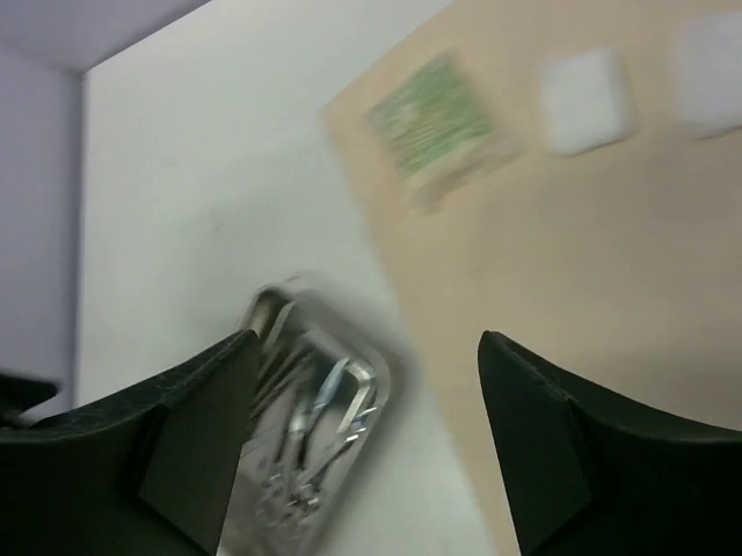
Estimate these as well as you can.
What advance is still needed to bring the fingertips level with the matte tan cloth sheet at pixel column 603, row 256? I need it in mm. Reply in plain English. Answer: Looking down the gripper's axis, the fingertips are behind the matte tan cloth sheet at pixel column 603, row 256 by 123 millimetres.
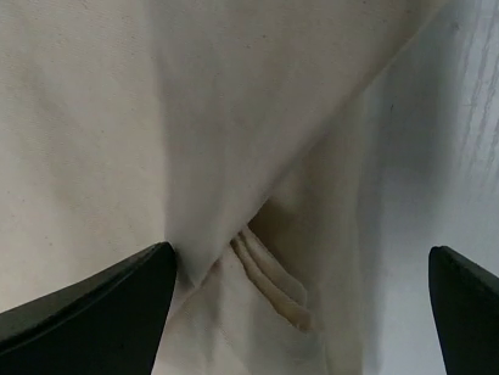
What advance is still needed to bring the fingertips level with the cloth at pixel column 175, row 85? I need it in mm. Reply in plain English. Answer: Looking down the gripper's axis, the fingertips are behind the cloth at pixel column 175, row 85 by 31 millimetres.
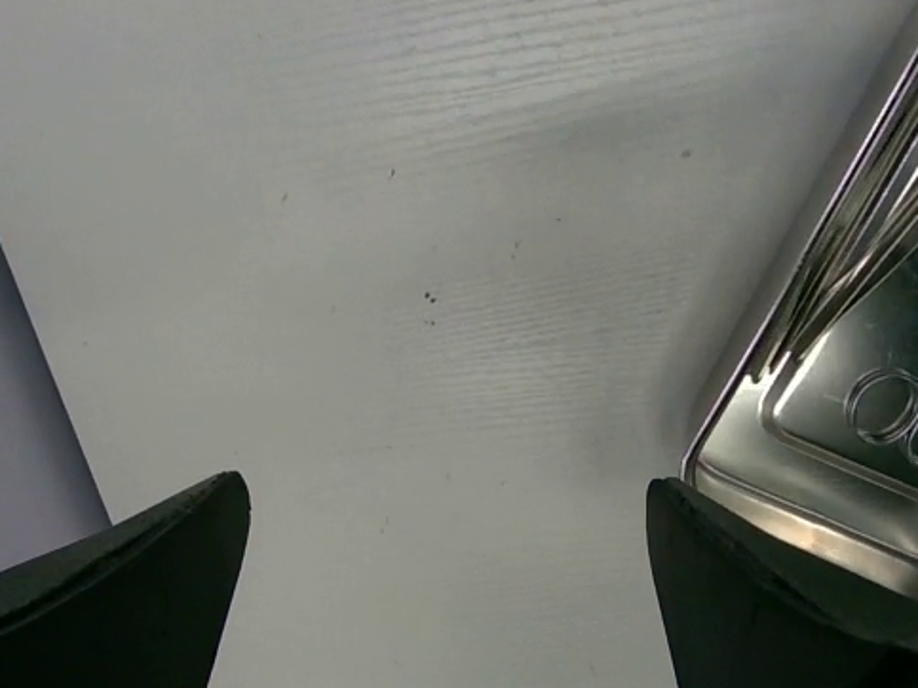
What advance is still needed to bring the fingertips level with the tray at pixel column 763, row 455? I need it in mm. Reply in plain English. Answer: Looking down the gripper's axis, the fingertips are behind the tray at pixel column 763, row 455 by 101 millimetres.
